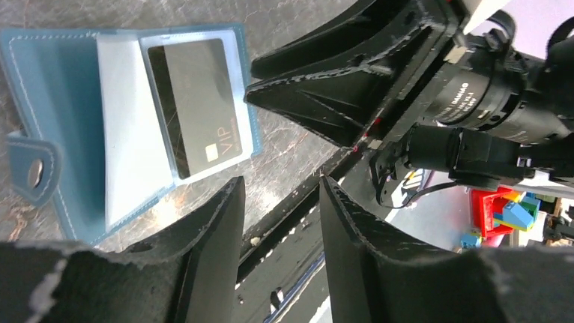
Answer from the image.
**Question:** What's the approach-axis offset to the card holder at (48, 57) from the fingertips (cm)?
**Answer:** 5

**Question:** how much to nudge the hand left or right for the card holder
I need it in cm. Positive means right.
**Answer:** -11

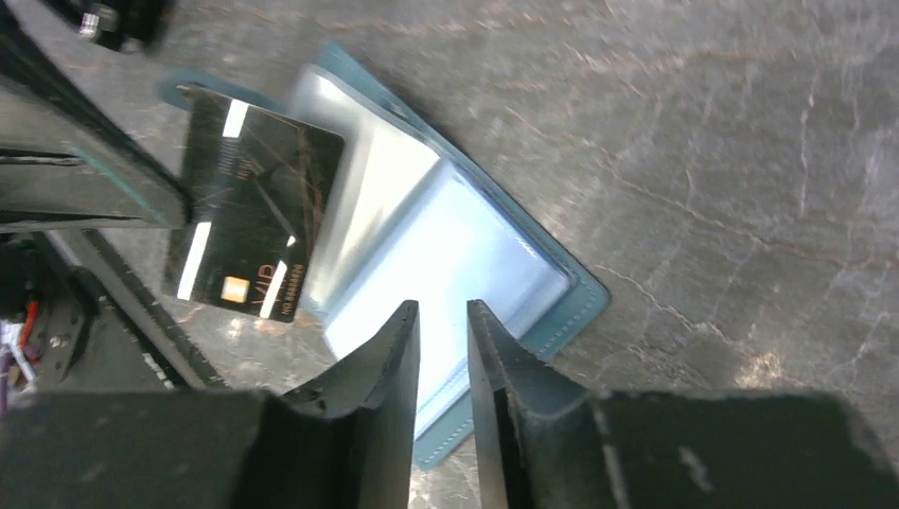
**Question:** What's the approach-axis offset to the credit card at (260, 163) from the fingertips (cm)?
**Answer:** 5

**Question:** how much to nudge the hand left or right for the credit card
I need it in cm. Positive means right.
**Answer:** -7

